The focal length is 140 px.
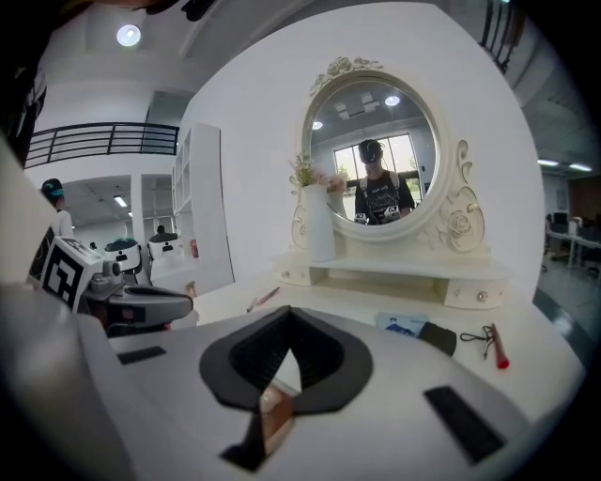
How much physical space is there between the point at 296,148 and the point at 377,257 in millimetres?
504

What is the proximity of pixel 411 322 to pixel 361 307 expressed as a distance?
0.398 feet

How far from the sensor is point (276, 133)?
0.578 metres

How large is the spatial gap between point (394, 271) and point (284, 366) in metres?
0.312

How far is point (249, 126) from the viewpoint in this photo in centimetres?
69.9

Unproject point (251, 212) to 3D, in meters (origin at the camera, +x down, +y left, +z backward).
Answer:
(-0.163, 0.257, -0.802)

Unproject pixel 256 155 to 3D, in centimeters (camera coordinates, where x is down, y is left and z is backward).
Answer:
(-46.4, 20.9, -69.2)

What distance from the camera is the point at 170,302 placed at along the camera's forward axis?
0.135 m

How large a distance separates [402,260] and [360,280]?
15.9 centimetres

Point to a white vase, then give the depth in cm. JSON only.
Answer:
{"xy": [319, 226], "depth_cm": 42.7}

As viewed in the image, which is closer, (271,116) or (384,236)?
(384,236)

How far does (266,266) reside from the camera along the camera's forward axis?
2.578 feet

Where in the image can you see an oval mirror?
(375, 161)

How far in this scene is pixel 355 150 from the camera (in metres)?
0.421

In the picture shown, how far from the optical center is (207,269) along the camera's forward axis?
3.140 ft

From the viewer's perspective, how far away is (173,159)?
2208 mm

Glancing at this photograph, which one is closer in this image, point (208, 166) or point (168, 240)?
point (208, 166)

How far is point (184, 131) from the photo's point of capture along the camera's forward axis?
179.7cm

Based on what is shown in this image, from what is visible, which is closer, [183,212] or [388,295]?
[388,295]
